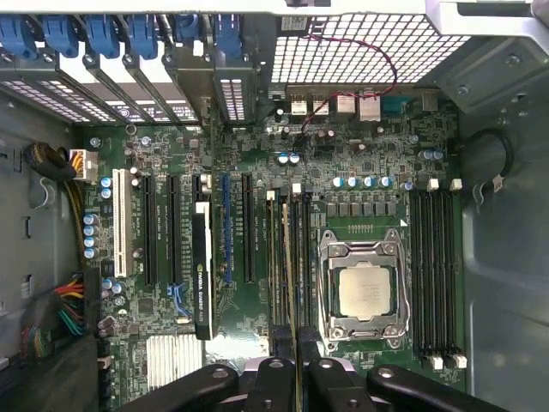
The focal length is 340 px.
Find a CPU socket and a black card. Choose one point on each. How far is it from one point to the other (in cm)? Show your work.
CPU socket: at (360, 293), depth: about 28.4 cm
Black card: at (202, 267), depth: about 21.6 cm
Gap across the image: about 12.3 cm
Depth gap = 28.4 - 21.6 = 6.8 cm
Total distance = sqrt(gap across the image^2 + depth gap^2) = sqrt(12.3^2 + 6.8^2) = 14.1 cm
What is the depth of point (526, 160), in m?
0.228
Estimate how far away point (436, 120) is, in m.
0.299
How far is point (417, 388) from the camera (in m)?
0.100
